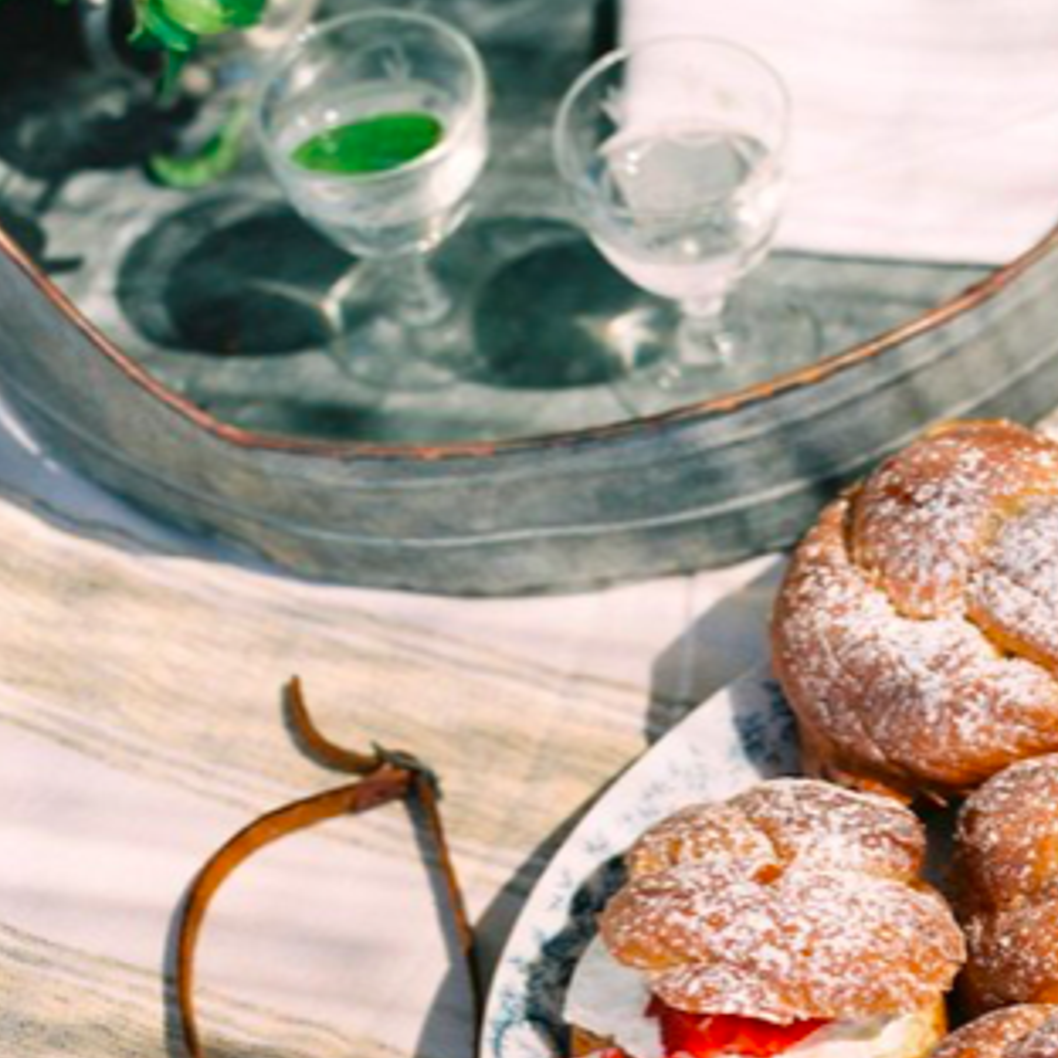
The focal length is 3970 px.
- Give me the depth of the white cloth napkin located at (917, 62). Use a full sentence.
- From where the picture was taken, the white cloth napkin located at (917, 62) is about 1158 millimetres away.
